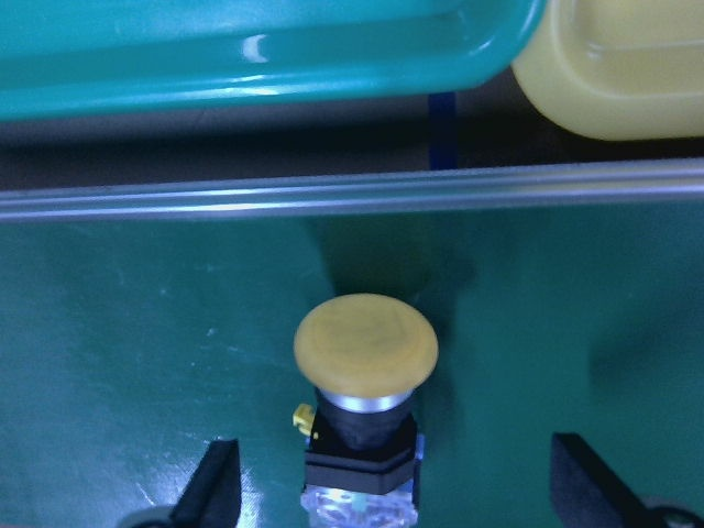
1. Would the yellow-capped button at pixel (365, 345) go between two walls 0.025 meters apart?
No
